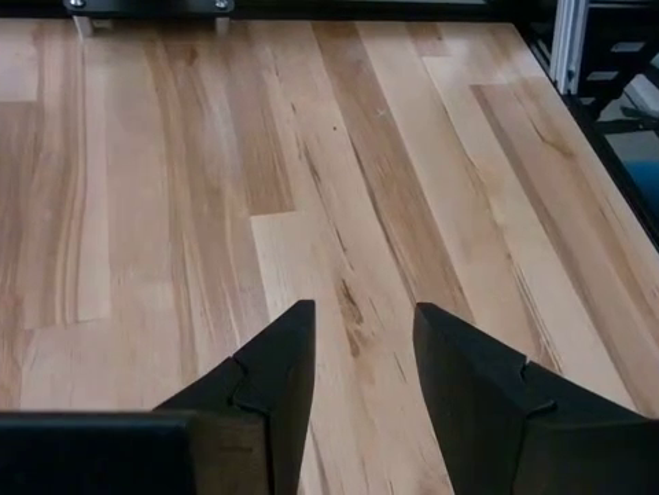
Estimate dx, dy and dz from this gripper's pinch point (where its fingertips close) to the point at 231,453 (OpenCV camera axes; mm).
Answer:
(-20, -1, -69)

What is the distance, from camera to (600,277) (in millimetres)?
332

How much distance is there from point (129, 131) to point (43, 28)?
0.432 ft

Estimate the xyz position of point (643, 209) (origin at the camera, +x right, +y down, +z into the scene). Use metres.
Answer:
(0.269, -0.032, 0.376)

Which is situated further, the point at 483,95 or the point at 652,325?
the point at 483,95

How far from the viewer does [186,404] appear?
0.060 metres

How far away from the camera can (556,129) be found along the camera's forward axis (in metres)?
0.408

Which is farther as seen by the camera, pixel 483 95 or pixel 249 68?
pixel 483 95

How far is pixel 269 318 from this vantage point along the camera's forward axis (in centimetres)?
27.1

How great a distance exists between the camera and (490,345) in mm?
79

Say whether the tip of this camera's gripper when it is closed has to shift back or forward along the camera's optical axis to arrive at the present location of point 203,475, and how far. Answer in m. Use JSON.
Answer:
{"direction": "back", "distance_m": 0.073}

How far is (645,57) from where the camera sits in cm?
56.8

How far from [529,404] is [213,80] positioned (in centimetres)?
36.0

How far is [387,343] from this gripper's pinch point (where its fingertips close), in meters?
0.174

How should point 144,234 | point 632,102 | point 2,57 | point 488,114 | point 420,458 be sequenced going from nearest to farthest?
point 420,458, point 144,234, point 2,57, point 488,114, point 632,102

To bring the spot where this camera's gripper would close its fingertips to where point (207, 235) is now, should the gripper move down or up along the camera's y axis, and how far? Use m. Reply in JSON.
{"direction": "up", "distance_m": 0.028}

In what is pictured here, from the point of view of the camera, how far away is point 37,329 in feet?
0.799

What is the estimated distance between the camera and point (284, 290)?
0.281 metres

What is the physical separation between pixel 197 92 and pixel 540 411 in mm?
351

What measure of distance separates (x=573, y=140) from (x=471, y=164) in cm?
11.7

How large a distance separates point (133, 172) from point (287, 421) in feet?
0.919

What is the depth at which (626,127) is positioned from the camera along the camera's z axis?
198.5 cm

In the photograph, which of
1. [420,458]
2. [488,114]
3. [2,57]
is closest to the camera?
[420,458]

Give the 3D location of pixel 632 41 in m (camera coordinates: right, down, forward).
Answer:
(0.369, -0.250, 0.537)

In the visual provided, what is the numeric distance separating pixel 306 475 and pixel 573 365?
0.189 m

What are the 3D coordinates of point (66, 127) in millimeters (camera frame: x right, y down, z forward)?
(-185, -85, 313)

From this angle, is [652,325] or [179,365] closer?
[179,365]
